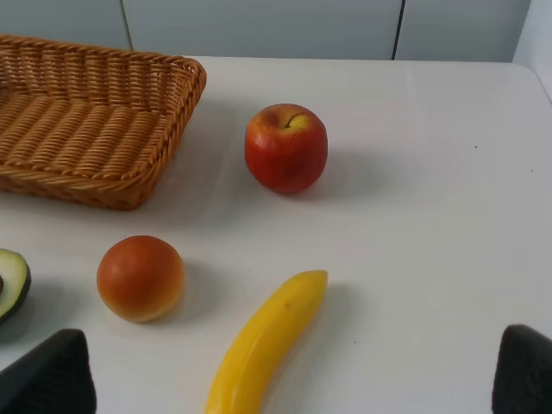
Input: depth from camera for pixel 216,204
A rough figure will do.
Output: 51 cm
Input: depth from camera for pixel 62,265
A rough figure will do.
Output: 46 cm
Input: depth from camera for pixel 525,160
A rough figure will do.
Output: 55 cm
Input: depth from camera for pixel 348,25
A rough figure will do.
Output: 73 cm
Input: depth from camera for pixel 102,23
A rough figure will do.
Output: 77 cm
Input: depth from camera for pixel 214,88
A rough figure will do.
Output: 63 cm
